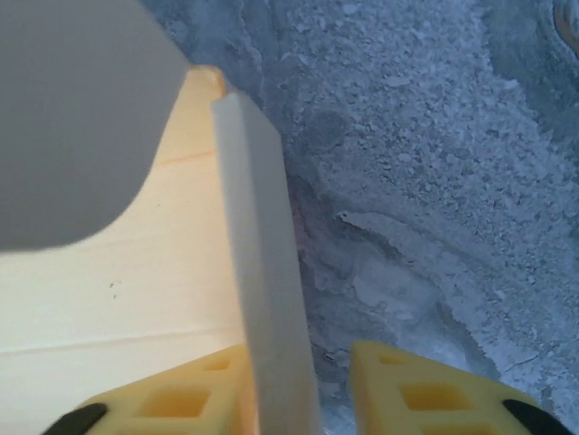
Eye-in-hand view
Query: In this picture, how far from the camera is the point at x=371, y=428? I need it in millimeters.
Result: 71 millimeters
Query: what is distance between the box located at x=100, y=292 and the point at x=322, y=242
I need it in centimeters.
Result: 7.0 centimeters
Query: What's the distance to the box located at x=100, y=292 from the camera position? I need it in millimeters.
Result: 120 millimeters
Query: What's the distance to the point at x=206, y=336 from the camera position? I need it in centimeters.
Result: 11.8 centimeters
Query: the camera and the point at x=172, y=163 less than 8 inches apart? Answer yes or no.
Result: Yes
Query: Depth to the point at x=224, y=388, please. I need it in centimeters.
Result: 7.1 centimeters
